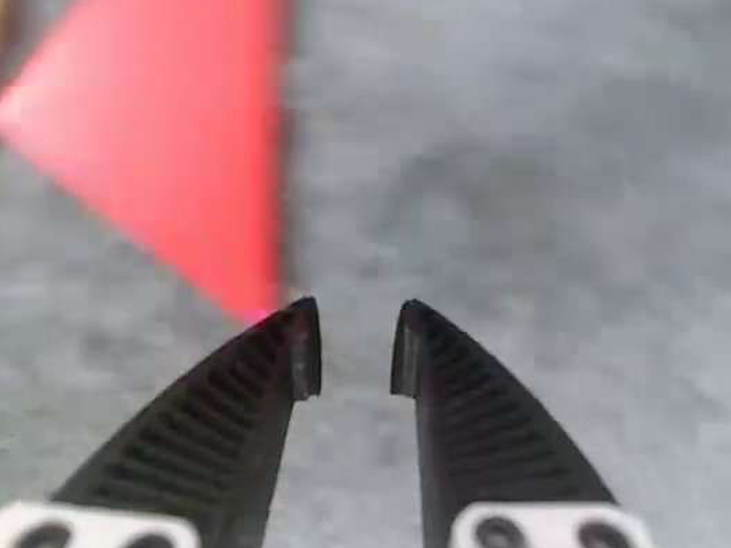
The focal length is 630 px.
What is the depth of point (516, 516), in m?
0.075
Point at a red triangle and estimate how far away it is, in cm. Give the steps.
Pixel: (142, 102)
Edge pixels: (2, 96), (277, 102)
Size in pixels = √((277 - 2)² + (102 - 96)²) = 275 px
Actual size ≈ 4.9 cm
Depth = focal length × actual size / size in pixels = 630 × 4.9 / 275 = 11.2 cm
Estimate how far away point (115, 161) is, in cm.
11.8
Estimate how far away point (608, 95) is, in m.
0.122
